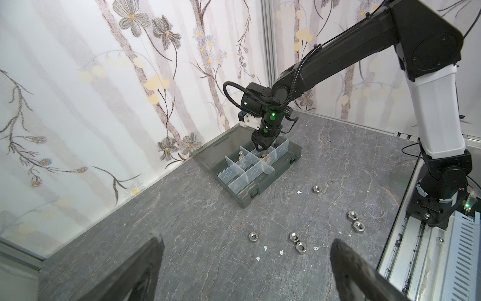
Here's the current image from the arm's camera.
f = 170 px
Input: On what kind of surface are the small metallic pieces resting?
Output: They are resting on a flat grey surface.
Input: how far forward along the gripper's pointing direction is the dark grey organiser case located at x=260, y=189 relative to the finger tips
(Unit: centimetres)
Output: 36.3
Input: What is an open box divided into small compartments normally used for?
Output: Sorting and storing small items
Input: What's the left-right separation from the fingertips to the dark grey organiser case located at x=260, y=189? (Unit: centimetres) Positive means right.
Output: +5.1
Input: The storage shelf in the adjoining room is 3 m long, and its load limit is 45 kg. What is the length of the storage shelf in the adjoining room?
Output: The storage shelf in the adjoining room is 3 m long.
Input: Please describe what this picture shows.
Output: The picture shows a black and white robotic arm reaching towards an open, compartmented grey case, with several small metallic ring-like pieces scattered on a grey surface in front of a wall covering patterned with trees and flowers.
